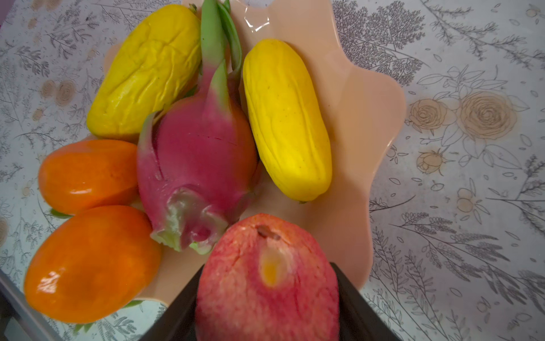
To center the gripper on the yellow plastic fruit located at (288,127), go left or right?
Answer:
right
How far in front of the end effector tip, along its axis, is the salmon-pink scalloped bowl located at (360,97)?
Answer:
7.2 centimeters
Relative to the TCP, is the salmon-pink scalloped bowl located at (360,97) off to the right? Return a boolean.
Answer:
true
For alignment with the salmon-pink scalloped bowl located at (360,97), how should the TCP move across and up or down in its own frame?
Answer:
right by 6.3 centimeters / up by 6.7 centimeters
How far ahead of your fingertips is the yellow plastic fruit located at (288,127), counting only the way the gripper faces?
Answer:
5.3 centimeters
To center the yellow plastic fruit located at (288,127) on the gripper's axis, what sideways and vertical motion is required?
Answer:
right by 1.3 centimeters / up by 5.4 centimeters
